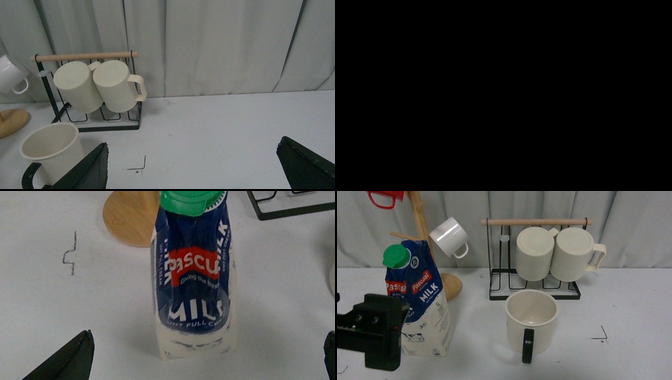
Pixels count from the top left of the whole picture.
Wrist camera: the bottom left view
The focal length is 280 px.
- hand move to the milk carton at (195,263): left 0cm, up 1cm, forward 4cm
